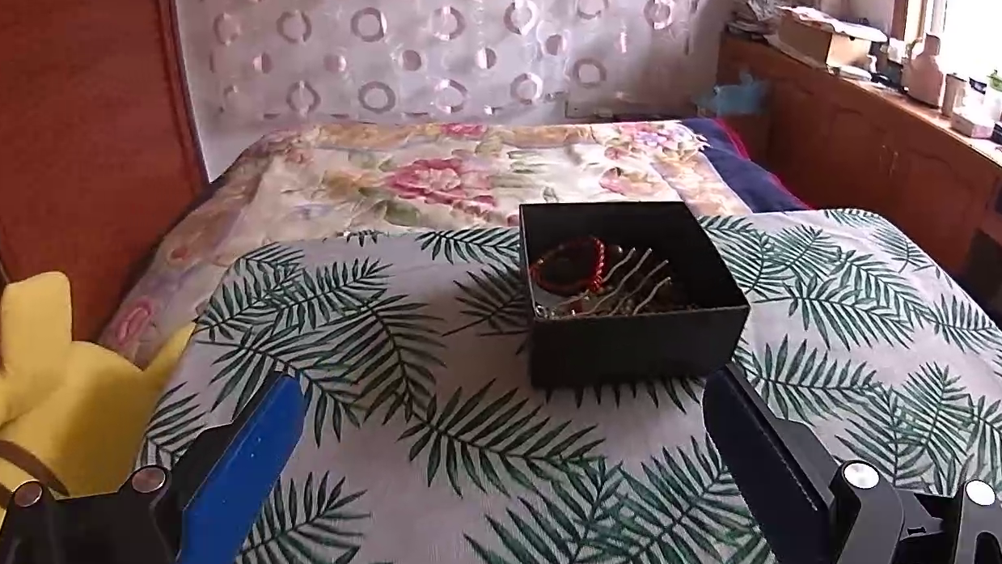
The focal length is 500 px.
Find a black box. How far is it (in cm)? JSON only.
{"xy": [636, 338], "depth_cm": 26.5}
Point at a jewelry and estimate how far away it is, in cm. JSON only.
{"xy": [607, 277], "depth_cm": 32.6}
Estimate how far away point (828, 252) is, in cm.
40.2
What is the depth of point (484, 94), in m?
2.13
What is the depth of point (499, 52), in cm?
204.5
